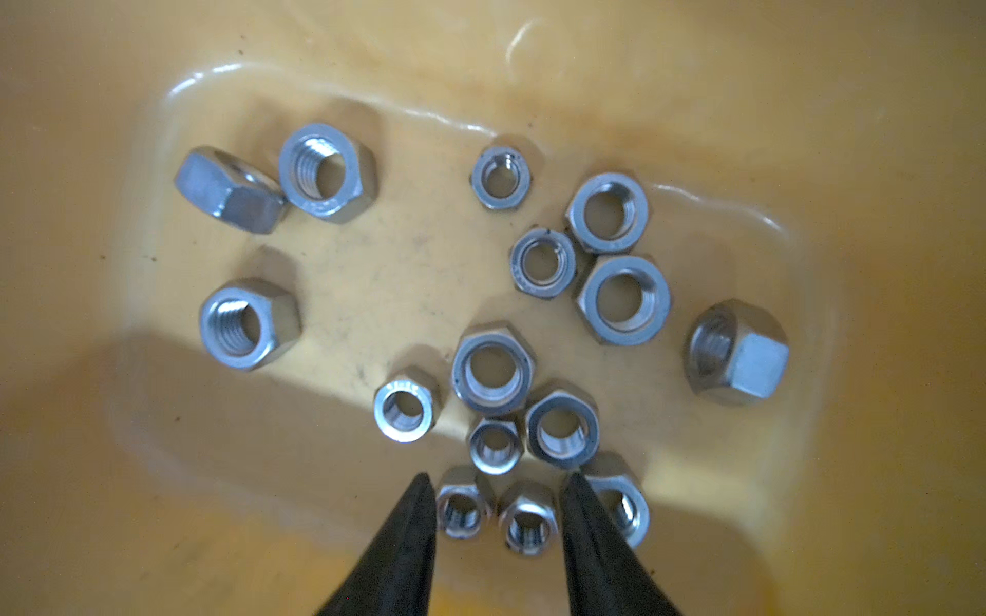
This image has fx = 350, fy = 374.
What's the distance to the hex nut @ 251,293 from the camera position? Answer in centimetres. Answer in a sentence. Along the camera's viewing axis, the hex nut @ 251,293 is 10.3 cm out.
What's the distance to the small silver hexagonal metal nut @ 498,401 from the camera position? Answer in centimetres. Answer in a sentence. Along the camera's viewing axis, the small silver hexagonal metal nut @ 498,401 is 10.3 cm out.
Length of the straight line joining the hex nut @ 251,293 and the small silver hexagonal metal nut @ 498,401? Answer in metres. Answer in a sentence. A straight line from the hex nut @ 251,293 to the small silver hexagonal metal nut @ 498,401 would be 0.079 m long.
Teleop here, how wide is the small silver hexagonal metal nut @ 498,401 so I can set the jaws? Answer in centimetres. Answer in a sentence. The small silver hexagonal metal nut @ 498,401 is roughly 2.3 cm across.
